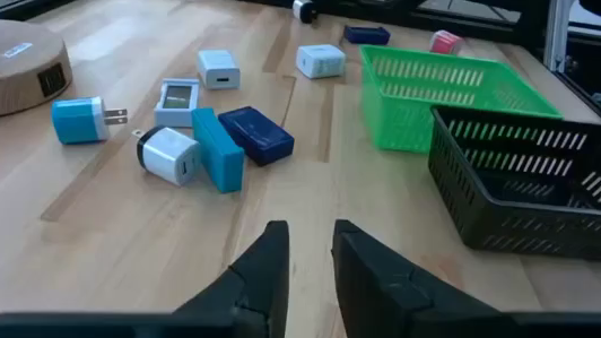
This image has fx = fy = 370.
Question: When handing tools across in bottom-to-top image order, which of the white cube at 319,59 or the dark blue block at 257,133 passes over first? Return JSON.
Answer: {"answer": "the dark blue block"}

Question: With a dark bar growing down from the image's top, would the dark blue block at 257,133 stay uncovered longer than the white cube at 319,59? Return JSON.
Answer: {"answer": "yes"}

